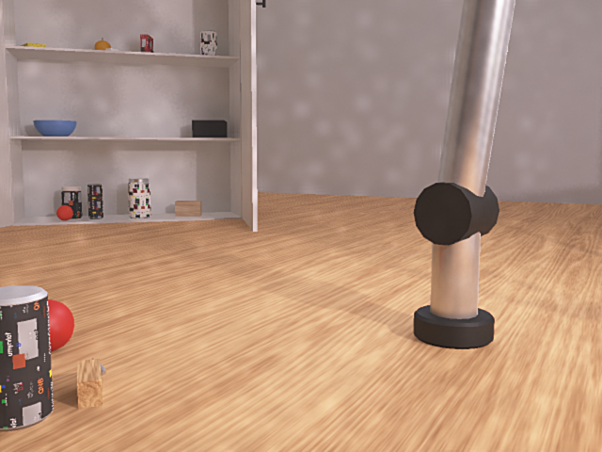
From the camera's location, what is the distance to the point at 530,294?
107.6cm

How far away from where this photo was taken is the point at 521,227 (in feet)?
6.80

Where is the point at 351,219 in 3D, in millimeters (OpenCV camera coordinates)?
(195, -24, 2307)

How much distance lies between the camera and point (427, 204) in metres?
0.78

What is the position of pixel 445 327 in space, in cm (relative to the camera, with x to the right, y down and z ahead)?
(18.6, 13.0, 76.8)

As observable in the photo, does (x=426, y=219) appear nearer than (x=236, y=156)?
Yes

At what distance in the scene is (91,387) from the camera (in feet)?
1.94

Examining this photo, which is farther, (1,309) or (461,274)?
(461,274)

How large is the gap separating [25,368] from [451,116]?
1.848 ft

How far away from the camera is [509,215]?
249.5 cm

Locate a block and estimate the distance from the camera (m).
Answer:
(89, 383), 0.590 m

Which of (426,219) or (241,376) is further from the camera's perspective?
(426,219)

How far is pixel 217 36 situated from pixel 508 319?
191.7cm

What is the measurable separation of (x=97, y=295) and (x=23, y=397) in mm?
539

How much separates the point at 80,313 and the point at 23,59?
5.507 feet

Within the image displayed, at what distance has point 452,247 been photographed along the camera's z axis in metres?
0.78

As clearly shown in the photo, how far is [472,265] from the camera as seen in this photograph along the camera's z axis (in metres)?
0.78

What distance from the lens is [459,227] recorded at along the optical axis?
751mm
